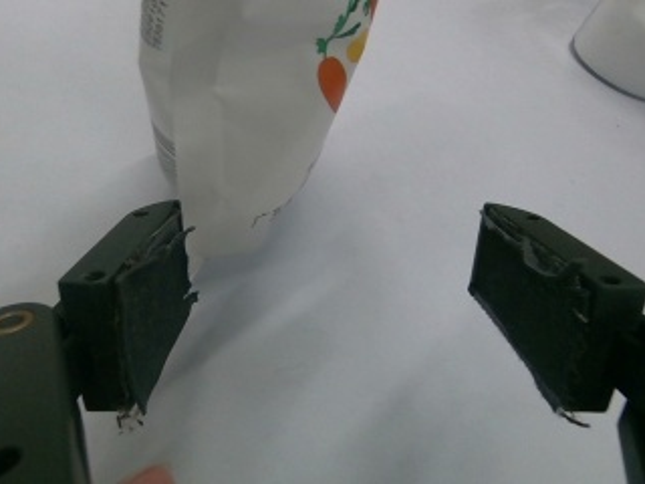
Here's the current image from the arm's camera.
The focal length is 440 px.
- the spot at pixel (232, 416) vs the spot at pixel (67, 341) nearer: The spot at pixel (67, 341)
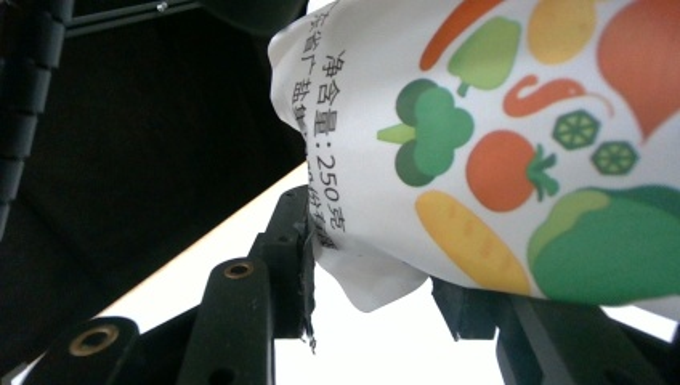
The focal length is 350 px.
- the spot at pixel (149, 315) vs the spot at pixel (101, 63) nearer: The spot at pixel (149, 315)
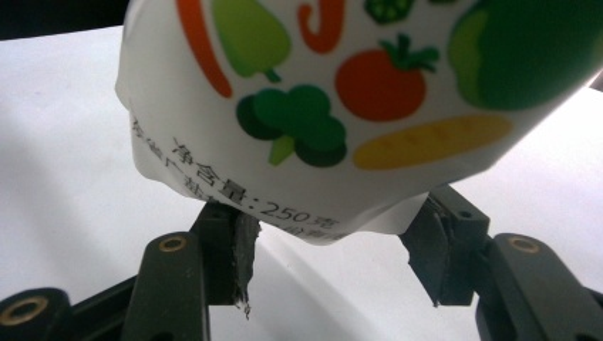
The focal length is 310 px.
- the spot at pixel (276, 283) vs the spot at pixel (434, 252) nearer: The spot at pixel (434, 252)
